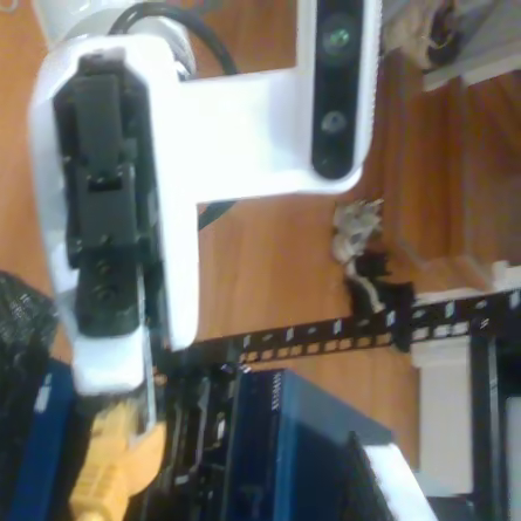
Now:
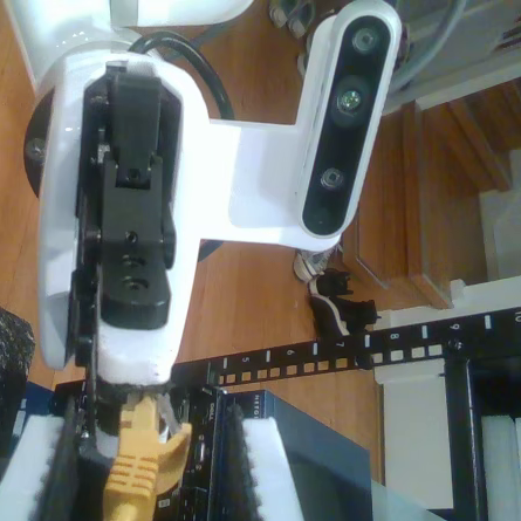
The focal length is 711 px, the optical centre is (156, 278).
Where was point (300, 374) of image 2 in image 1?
[321, 352]
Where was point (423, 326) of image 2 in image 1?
[448, 303]
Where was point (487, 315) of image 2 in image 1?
[514, 292]
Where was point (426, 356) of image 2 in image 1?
[451, 334]
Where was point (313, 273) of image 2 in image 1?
[351, 254]
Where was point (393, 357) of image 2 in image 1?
[418, 335]
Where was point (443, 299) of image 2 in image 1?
[483, 280]
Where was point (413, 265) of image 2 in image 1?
[455, 245]
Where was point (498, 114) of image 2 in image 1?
out of view
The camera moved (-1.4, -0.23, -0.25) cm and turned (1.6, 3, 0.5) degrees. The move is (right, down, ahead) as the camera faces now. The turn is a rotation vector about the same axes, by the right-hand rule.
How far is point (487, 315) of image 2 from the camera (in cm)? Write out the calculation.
Same point in image 1: (514, 292)
Lens distortion: small
Without the rotation = (514, 292) rotated by (-1.6, -3, -0.5) degrees = (469, 308)
Parallax in x = 469 - 487 = -18 px
Pixels from centre = 469 - 156 = 313 px
Depth = (focal length * move right - pixels from centre * move ahead) / parallax = (711 * (-1.4) - 313 * (-0.25)) / (-18) = (-995.4 - (-78.25)) / (-18) = -917.15 / (-18) = 51.0 cm
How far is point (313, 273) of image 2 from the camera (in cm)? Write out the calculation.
Same point in image 1: (351, 254)
Lens distortion: small
Without the rotation = (351, 254) rotated by (-1.6, -3, -0.5) degrees = (311, 273)
Parallax in x = 311 - 313 = -2 px, too small to triangulate
Estimated depth: about 399.1 cm
